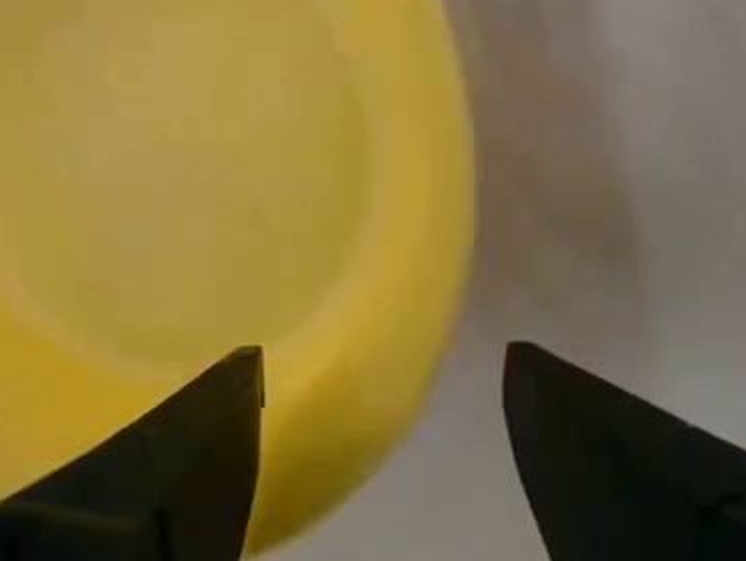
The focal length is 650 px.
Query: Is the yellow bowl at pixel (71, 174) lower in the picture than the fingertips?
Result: No.
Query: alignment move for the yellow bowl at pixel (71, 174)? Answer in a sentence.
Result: 0.061 m left and 0.024 m up should do it.
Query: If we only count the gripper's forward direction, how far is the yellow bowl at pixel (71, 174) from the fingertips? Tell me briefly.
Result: Around 0.036 m forward.
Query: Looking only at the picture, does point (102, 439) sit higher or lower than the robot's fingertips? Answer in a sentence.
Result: In the picture, point (102, 439) appears lower than the robot's fingertips.
